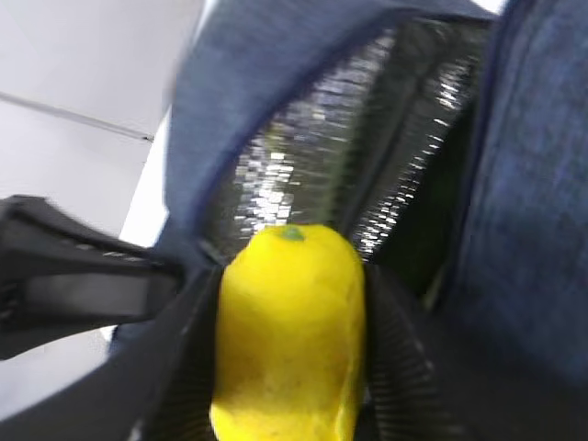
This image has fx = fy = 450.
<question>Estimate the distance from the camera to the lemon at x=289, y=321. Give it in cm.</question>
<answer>Approximately 9.9 cm</answer>
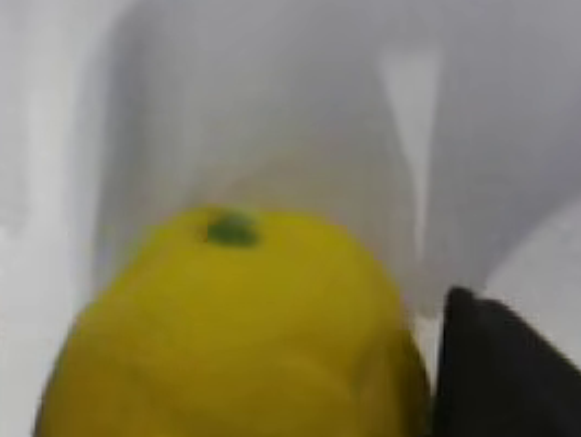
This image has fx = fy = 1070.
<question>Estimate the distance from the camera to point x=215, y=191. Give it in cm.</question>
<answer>Approximately 13.8 cm</answer>
